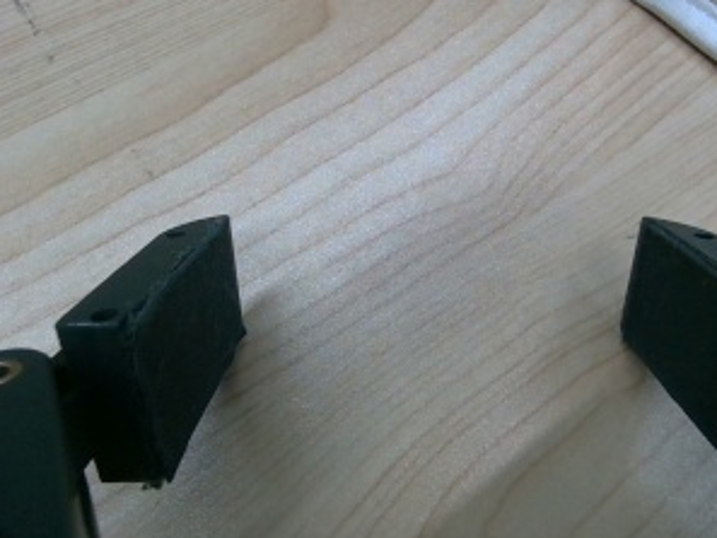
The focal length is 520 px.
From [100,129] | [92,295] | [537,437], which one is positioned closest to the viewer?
[92,295]

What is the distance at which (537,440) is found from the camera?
0.090 m

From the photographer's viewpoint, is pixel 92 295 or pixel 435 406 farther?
pixel 435 406

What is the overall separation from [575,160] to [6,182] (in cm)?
12.4

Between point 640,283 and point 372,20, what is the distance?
93mm

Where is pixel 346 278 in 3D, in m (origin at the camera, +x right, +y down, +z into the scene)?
(-0.002, 0.002, 0.104)

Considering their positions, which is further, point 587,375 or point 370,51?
point 370,51

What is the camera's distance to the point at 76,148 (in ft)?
0.395

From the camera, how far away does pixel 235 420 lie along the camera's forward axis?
0.094m

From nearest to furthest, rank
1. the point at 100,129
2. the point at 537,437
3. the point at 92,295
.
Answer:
the point at 92,295 → the point at 537,437 → the point at 100,129

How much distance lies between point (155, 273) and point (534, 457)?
0.068m

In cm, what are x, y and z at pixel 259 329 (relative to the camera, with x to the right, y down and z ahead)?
(-1.9, 1.1, 10.1)

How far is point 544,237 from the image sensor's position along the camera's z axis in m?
0.106

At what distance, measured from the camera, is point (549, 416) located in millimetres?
91

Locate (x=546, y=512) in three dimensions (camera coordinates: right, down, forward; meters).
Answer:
(0.032, 0.041, 0.085)

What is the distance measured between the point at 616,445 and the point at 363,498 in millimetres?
45

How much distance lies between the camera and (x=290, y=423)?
9.4cm

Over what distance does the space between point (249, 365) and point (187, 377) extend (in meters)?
0.023

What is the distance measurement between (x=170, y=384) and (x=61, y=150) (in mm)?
76

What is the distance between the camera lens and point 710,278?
0.064 metres

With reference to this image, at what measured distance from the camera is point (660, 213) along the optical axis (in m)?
0.106

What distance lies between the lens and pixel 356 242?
0.353 feet

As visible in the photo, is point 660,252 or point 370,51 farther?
point 370,51
